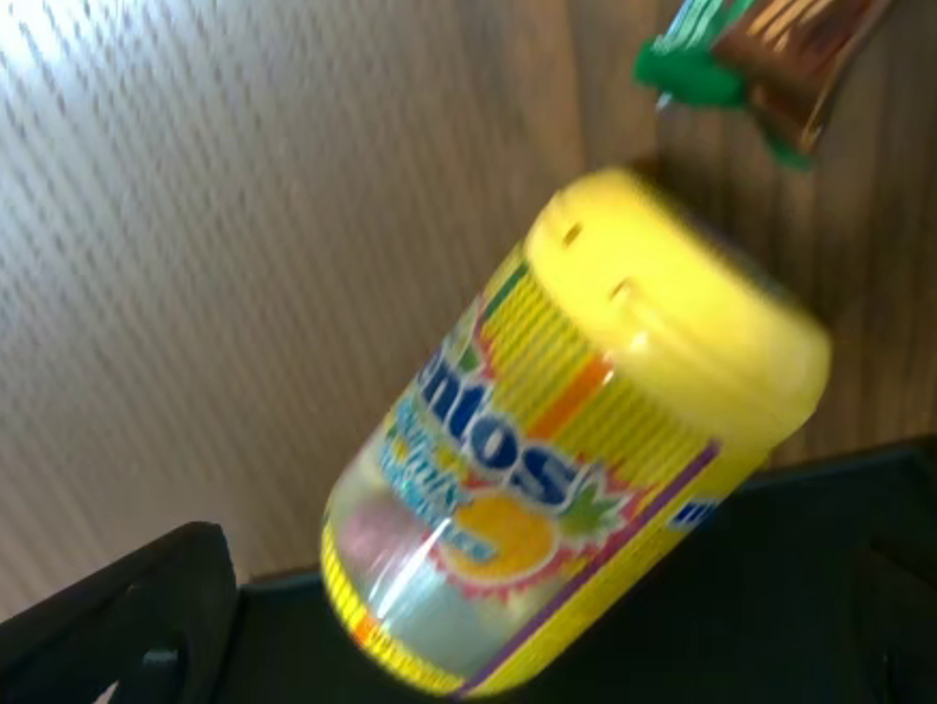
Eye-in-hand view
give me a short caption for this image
Mentos container near an robot gripper
How much length does the bottle @ (571, 426) have?
roughly 3.7 inches
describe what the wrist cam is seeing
A yellow-capped Mentos container lies tilted on a wood-grain surface, with a green and brown wrapped item at the top right and dark gripper parts along the bottom.
I need the actual distance from the bottle @ (571, 426) to the green wrapper @ (783, 18), not the on-screen one.
roughly 2.9 inches
What's the camera's distance to the green wrapper @ (783, 18)?
roughly 4.4 inches
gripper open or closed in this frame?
It's open, with the dark fingers spread apart at the bottom corners.
Does the width of the bottle @ (571, 426) exceed 4 inches? Answer yes or no.
no
